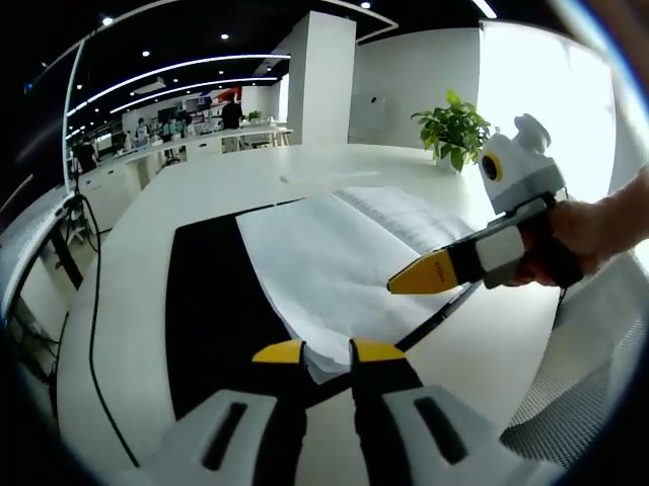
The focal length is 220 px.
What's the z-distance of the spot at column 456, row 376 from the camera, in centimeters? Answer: Its depth is about 13.0 cm.
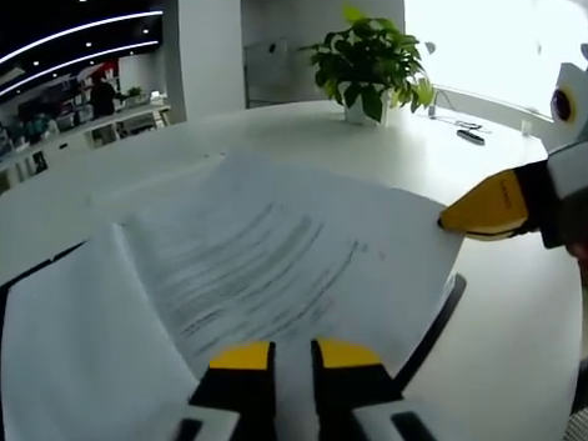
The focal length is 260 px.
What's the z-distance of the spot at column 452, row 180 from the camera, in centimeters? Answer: Its depth is about 37.1 cm.
